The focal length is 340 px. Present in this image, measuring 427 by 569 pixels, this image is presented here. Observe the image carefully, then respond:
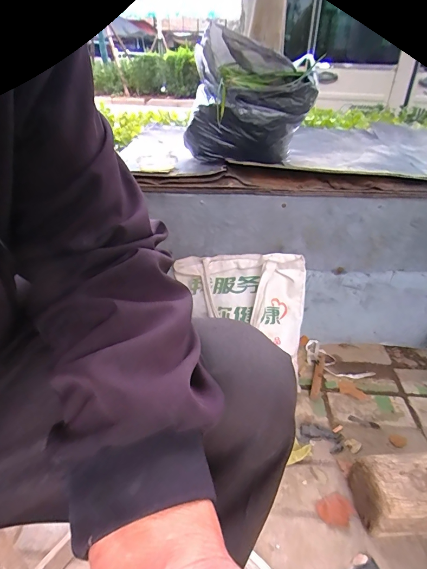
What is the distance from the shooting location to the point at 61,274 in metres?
0.242

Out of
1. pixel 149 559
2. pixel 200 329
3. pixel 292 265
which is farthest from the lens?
pixel 292 265

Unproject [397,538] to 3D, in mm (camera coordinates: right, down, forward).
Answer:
(317, 438, 593)

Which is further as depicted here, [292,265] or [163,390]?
[292,265]

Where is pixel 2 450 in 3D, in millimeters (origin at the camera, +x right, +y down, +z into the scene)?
(-153, 121, 250)

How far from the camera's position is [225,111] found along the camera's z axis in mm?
755

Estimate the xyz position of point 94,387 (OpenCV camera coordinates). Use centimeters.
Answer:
(-7.0, 6.0, 20.2)

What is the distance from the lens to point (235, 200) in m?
0.795

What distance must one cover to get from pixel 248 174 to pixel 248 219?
10.9 cm

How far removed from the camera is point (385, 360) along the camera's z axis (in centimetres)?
99.9

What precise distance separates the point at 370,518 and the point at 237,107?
819mm

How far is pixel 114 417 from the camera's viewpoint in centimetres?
18.6

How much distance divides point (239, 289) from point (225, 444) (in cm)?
61.2

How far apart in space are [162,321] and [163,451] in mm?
91

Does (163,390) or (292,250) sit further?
(292,250)

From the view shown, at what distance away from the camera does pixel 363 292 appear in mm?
953

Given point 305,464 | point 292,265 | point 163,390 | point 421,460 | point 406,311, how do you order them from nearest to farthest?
point 163,390
point 421,460
point 305,464
point 292,265
point 406,311

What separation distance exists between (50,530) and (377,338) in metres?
0.944

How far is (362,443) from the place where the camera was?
0.772m

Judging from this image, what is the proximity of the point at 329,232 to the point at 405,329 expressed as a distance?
39.6 centimetres

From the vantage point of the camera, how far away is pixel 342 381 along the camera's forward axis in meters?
0.926

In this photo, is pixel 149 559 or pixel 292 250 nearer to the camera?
pixel 149 559

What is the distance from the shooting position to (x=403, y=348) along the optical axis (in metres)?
1.068
